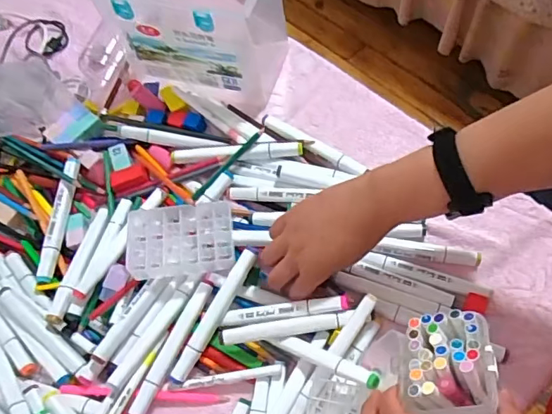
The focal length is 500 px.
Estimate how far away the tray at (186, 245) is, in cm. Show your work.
Endpoints: (126, 245), (233, 236)
Physical span: about 11.2 cm
Span in pixels = sqrt((233 - 126)^2 + (245 - 236)^2) = 107 px
Distance from the camera = focal length * physical span / span in pixels = 500 * 11.2 / 107 = 52.3 cm
